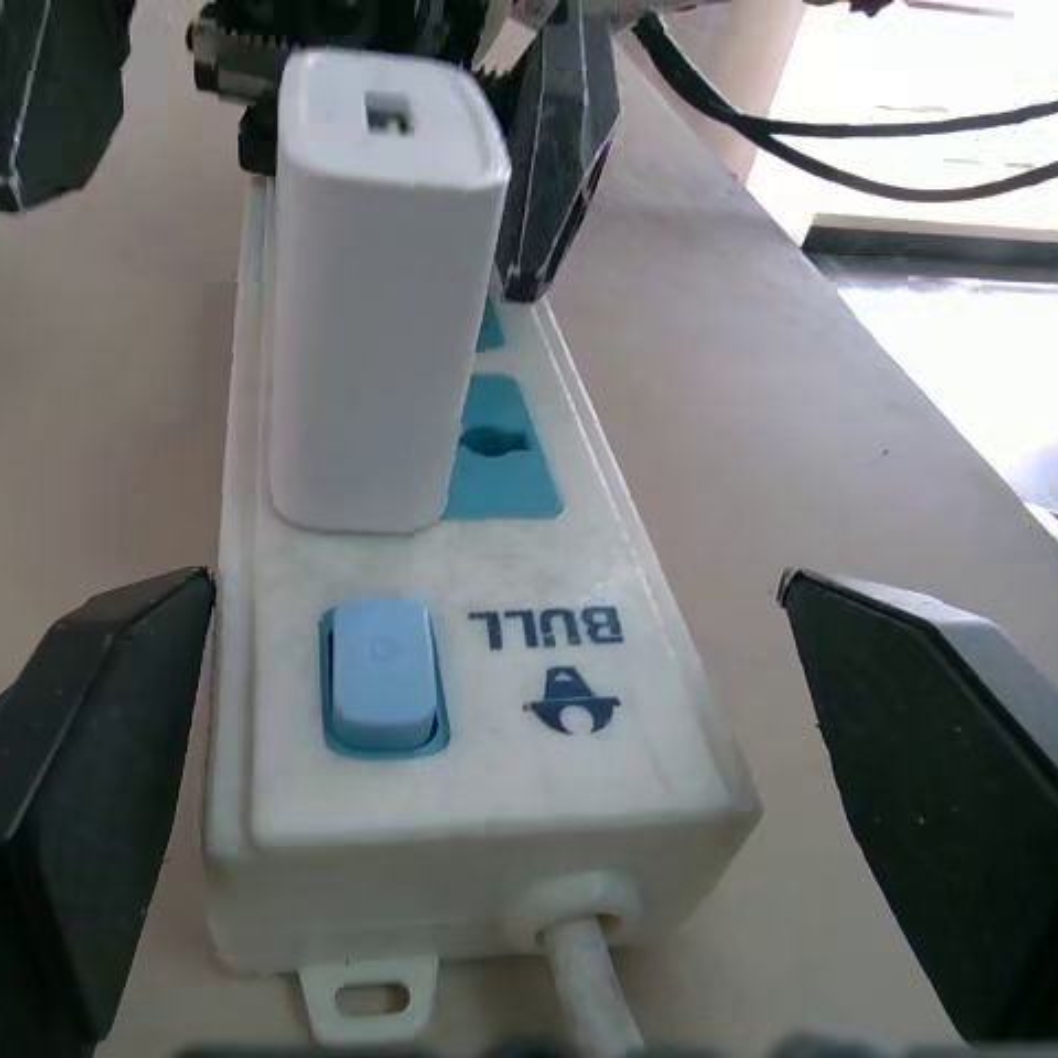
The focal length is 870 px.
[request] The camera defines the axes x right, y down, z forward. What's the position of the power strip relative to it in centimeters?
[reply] (1.9, 2.1, 9.4)
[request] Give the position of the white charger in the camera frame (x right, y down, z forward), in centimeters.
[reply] (-0.4, -2.6, 9.0)
